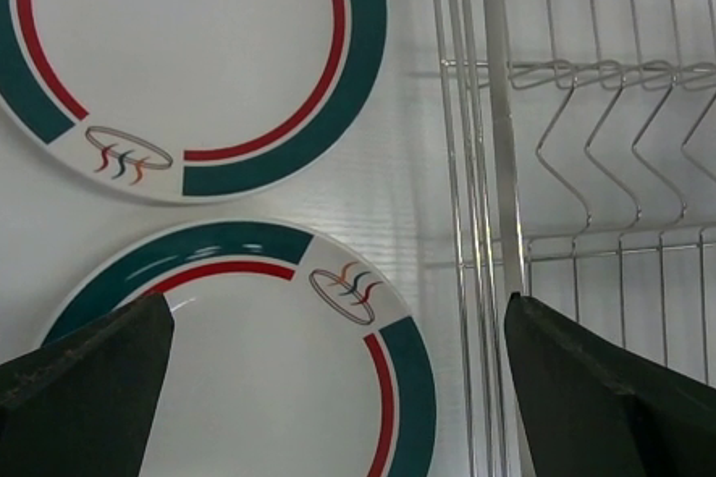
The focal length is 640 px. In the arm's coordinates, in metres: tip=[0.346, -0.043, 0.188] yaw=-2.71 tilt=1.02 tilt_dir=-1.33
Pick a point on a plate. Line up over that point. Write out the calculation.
Plate: at (172, 5)
Going straight down, the gripper lands at: (244, 310)
Gap right in the image ≈ -0.038 m
Gap up in the image ≈ 0.152 m
Image right, in the arm's axes = (cos(yaw), sin(yaw)) = (cos(-2.71), sin(-2.71)) = (-0.908, -0.418)
Image up, in the arm's axes = (-sin(yaw), cos(yaw)) = (0.418, -0.908)
Move = gap right × image right + gap up × image up = -0.038 × (-0.908, -0.418) + 0.152 × (0.418, -0.908) = (0.098, -0.122) m
Target = tip + move = (0.346, -0.043) + (0.098, -0.122) = (0.444, -0.165) m
Length of the move = √(0.098² + (-0.122)²) = 0.156 m
Lined up already (within 0.02 m)? 0.156 ≥ 0.02, so no
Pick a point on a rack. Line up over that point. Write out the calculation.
Rack: at (660, 178)
Going straight down, the gripper lands at: (244, 310)
Gap right in the image ≈ 0.258 m
Gap up in the image ≈ 0.079 m
Image right, in the arm's axes = (cos(yaw), sin(yaw)) = (cos(-2.71), sin(-2.71)) = (-0.908, -0.418)
Image up, in the arm's axes = (-sin(yaw), cos(yaw)) = (0.418, -0.908)
Move = gap right × image right + gap up × image up = 0.258 × (-0.908, -0.418) + 0.079 × (0.418, -0.908) = (-0.201, -0.180) m
Target = tip + move = (0.346, -0.043) + (-0.201, -0.180) = (0.145, -0.223) m
Length of the move = √((-0.201)² + (-0.180)²) = 0.270 m
Lined up already (within 0.02 m)? 0.270 ≥ 0.02, so no
